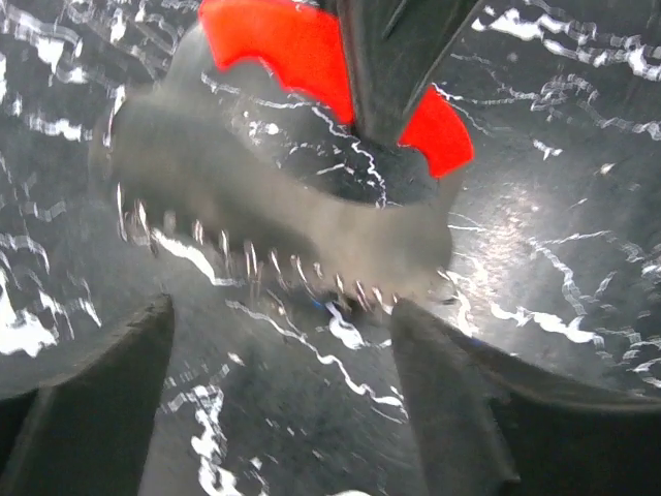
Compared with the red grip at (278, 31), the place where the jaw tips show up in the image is lower.
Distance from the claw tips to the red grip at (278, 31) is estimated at 9 centimeters.
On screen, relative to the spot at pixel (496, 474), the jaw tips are higher.
